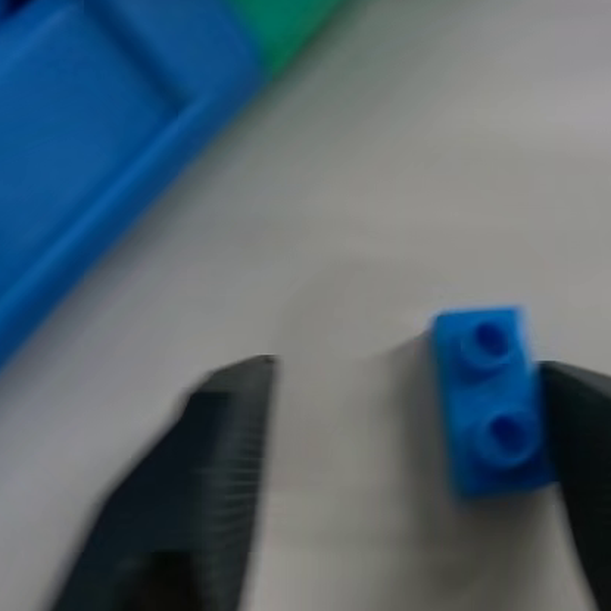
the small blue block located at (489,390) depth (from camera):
95 millimeters
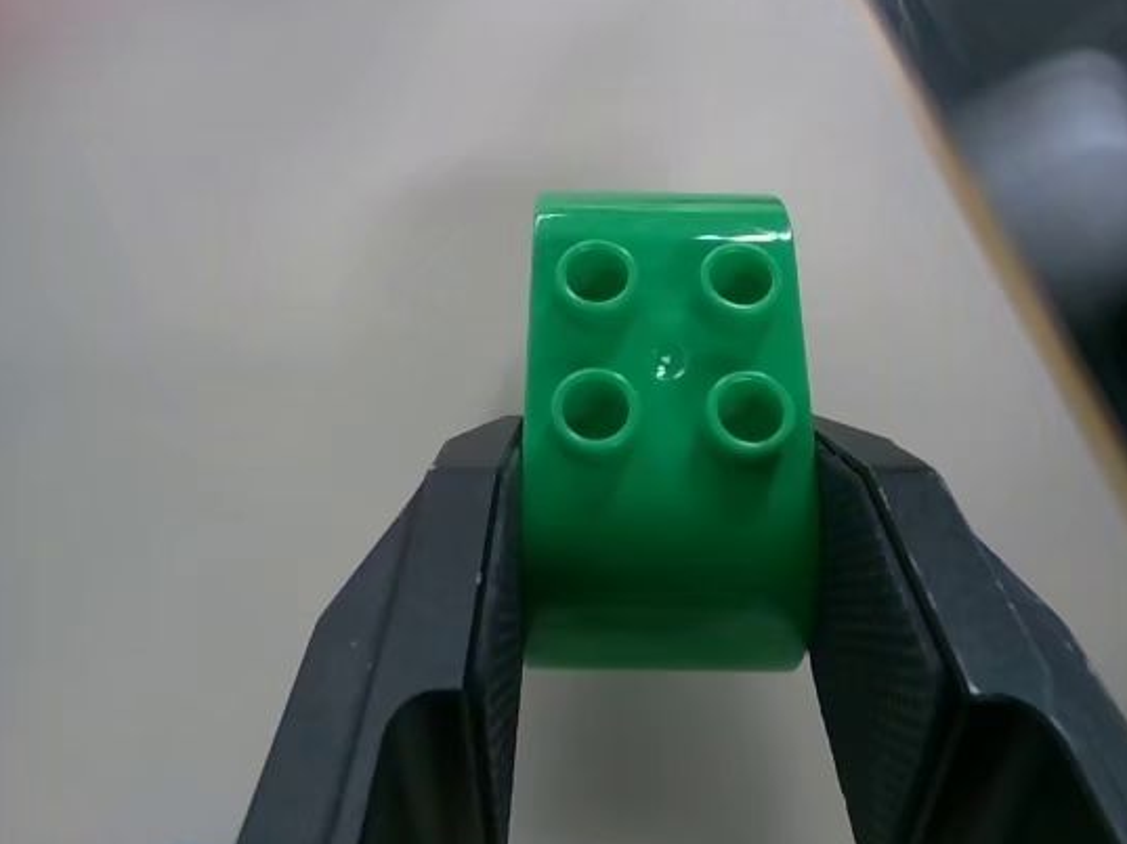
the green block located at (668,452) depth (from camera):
80 millimeters
